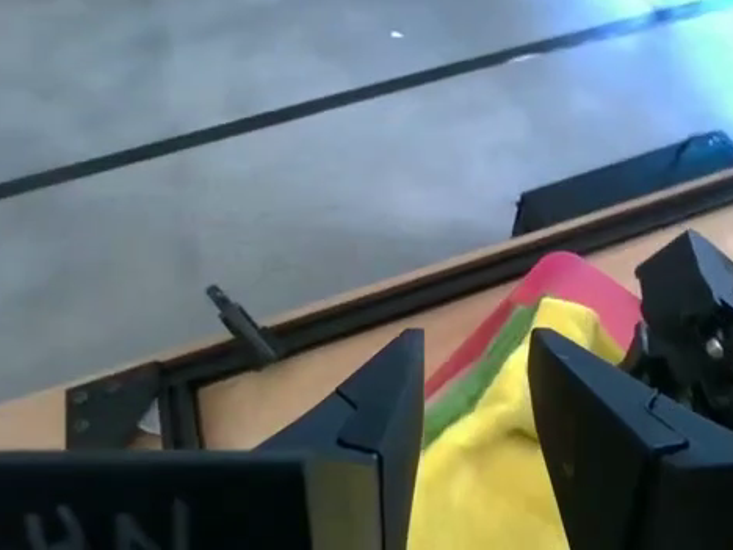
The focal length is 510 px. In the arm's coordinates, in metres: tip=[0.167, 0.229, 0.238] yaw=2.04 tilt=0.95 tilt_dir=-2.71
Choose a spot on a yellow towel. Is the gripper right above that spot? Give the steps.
Yellow towel: at (484, 503)
Going straight down, the gripper lands at: (433, 512)
Error right in the picture ≈ 0.027 m
Error up in the picture ≈ 0.004 m
Picture right, in the arm's axes = (cos(yaw), sin(yaw)) = (cos(2.04), sin(2.04)) = (-0.452, 0.892)
Picture up, in the arm's axes = (-sin(yaw), cos(yaw)) = (-0.892, -0.452)
Move = error right × picture right + error up × picture up = 0.027 × (-0.452, 0.892) + 0.004 × (-0.892, -0.452) = (-0.016, 0.022) m
New position = tip + move = (0.167, 0.229) + (-0.016, 0.022) = (0.151, 0.251) m
Length of the move = √((-0.016)² + 0.022²) = 0.027 m
Lined up (within 0.02 m)? 0.027 ≥ 0.02, so no
